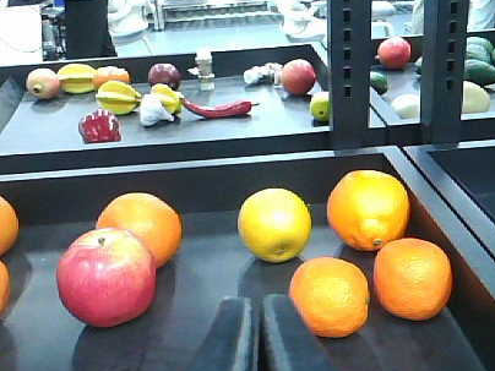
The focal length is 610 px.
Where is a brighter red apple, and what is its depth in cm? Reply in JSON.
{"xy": [105, 271], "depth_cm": 56.7}
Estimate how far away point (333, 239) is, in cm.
75.0
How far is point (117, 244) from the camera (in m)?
0.59
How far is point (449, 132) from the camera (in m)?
0.84
